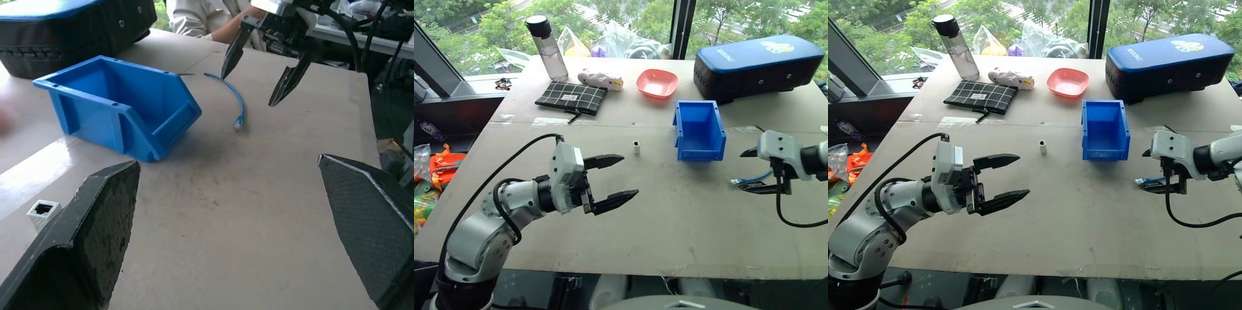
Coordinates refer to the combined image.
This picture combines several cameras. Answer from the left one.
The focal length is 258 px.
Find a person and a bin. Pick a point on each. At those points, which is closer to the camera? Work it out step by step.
Person: at (207, 15), depth ≈ 103.1 cm
Bin: at (117, 109), depth ≈ 26.3 cm
Compare the depths: 26.3 < 103.1
Closer: bin
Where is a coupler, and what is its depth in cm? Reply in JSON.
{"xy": [41, 209], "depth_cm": 21.1}
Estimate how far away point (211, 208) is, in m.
0.281
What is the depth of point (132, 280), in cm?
21.3
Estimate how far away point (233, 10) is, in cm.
99.6
